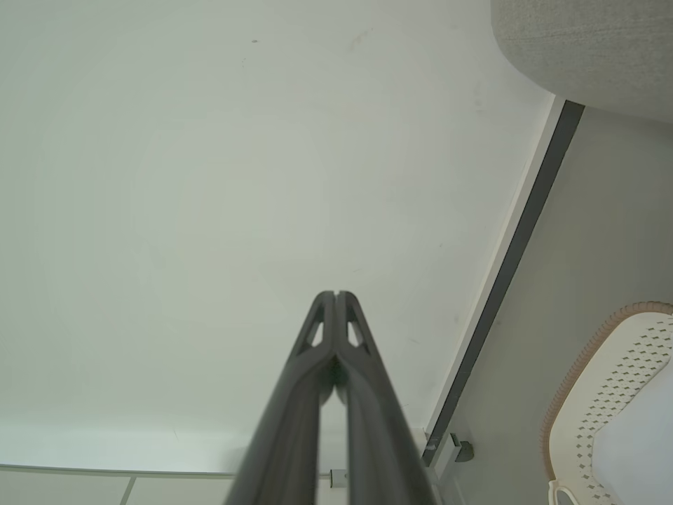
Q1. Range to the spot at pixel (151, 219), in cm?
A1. 68.9 centimeters

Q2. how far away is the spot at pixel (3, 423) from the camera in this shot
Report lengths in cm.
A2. 94.9 centimeters

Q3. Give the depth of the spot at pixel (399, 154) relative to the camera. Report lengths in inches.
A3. 25.8 inches

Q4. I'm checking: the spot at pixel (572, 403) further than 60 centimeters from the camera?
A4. no

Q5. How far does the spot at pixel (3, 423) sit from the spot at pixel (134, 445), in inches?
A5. 14.9 inches

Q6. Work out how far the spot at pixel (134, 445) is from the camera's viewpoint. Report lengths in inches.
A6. 40.5 inches

